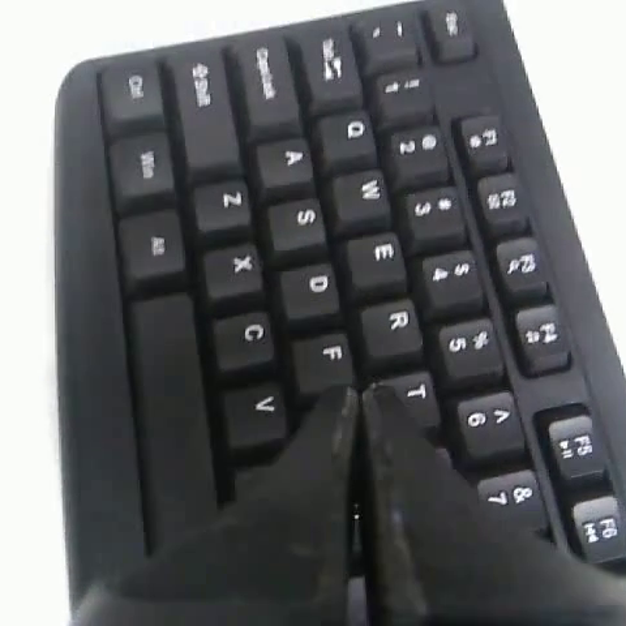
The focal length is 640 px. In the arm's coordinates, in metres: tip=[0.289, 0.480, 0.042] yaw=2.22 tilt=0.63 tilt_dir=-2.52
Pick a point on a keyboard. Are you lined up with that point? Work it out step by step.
Keyboard: at (309, 208)
Going straight down, the gripper lands at: (350, 466)
Gap right in the image ≈ -0.011 m
Gap up in the image ≈ 0.068 m
Image right, in the arm's axes = (cos(yaw), sin(yaw)) = (cos(2.22), sin(2.22)) = (-0.605, 0.797)
Image up, in the arm's axes = (-sin(yaw), cos(yaw)) = (-0.797, -0.605)
Move = gap right · image right + gap up · image up = -0.011 · (-0.605, 0.797) + 0.068 · (-0.797, -0.605) = (-0.048, -0.050) m
New position = tip + move = (0.289, 0.480) + (-0.048, -0.050) = (0.241, 0.430) m
Distance to move = √((-0.048)² + (-0.050)²) = 0.069 m
Lined up (within 0.02 m)? 0.069 ≥ 0.02, so no
